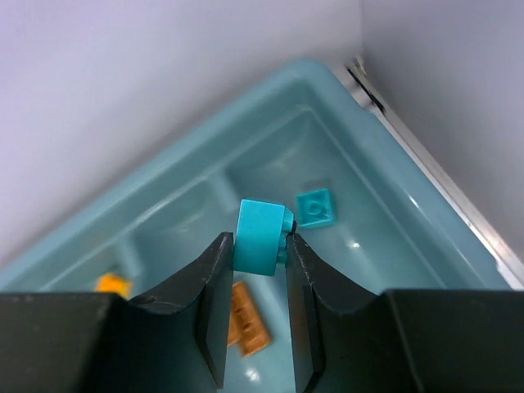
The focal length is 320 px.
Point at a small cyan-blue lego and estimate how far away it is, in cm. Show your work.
Position in the image: (315, 209)
Edge pixels: (311, 191), (318, 227)
Size in the image = √((318 - 311)² + (227 - 191)²) = 37 px
Actual size ≈ 3.4 cm
Depth = focal length × actual size / size in the image = 320 × 3.4 / 37 = 29.4 cm
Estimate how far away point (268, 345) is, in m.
0.30
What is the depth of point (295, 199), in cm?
31.3
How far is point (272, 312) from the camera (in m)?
0.30
